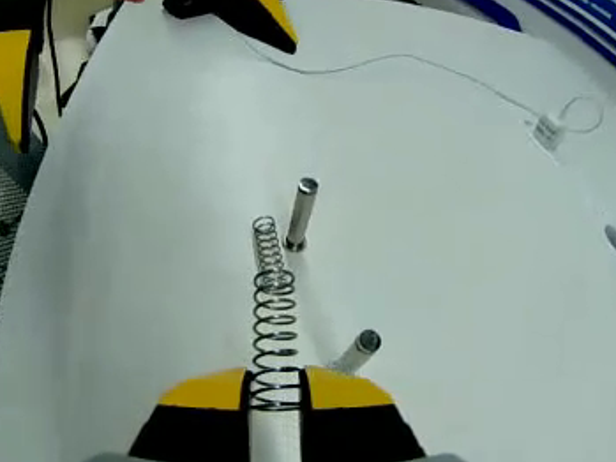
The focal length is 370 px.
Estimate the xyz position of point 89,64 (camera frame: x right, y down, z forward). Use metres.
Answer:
(-0.270, -0.204, 0.371)

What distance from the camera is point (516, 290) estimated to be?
26.6 cm

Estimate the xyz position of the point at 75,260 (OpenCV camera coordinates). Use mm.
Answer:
(-156, 23, 216)

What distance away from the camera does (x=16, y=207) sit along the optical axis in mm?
258

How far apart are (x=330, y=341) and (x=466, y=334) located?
9.7 cm

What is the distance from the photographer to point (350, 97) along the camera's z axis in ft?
1.306

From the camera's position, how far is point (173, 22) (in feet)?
1.566

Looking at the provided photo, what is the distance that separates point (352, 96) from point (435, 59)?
233 millimetres

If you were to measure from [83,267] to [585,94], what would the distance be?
3.144 ft

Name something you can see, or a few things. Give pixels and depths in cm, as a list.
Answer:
- spring [272, 330]: 21.7 cm

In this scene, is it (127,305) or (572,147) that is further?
(572,147)

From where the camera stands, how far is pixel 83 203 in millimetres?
246

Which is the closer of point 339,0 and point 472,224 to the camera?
point 472,224

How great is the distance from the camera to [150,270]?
22.5 cm

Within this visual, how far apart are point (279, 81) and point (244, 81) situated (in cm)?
4.0

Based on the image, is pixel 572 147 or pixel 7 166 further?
pixel 572 147

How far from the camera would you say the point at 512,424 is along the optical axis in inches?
7.74

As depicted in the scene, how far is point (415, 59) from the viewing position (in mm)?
510
